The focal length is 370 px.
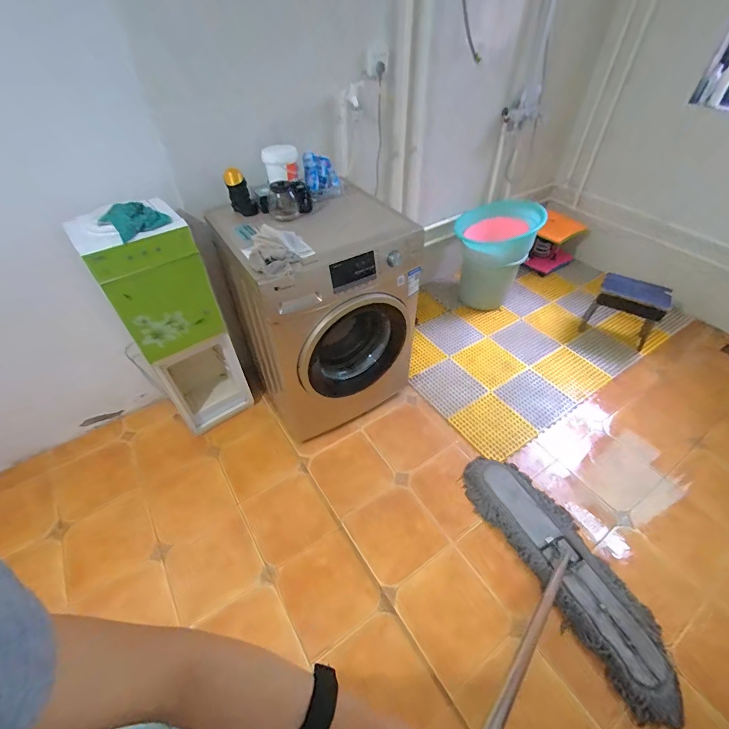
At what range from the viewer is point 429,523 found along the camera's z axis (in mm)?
1386

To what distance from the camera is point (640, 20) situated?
6.074 ft

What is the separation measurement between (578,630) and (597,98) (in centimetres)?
264.1

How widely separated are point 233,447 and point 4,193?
110.7 cm

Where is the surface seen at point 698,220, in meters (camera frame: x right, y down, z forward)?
(1.849, -0.796, 2.059)

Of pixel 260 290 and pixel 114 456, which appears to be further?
pixel 114 456

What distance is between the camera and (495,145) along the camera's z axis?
209.9 centimetres

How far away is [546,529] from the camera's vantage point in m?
1.330

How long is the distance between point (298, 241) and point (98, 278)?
58.1 cm

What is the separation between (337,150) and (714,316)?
7.236ft

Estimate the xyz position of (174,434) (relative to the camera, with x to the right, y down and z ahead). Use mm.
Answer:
(-864, 316, 1691)

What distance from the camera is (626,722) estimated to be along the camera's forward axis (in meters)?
1.025

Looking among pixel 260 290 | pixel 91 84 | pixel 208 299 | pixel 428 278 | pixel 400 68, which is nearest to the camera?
pixel 91 84

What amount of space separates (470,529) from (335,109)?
163.6cm

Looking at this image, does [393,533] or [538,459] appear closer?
[393,533]

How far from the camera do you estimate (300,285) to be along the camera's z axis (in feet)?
3.547

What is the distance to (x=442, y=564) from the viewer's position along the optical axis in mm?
1301

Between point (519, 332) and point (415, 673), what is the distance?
1.623 m

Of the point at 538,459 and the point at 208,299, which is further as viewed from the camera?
the point at 538,459

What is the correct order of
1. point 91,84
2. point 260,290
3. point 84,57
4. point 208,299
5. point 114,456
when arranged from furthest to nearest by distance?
1. point 114,456
2. point 208,299
3. point 260,290
4. point 91,84
5. point 84,57

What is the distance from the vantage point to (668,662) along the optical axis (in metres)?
1.092

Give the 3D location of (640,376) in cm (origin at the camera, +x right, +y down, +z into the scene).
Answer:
(141.2, 6.0, 190.6)

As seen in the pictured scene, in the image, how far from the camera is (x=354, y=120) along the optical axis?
1.440m
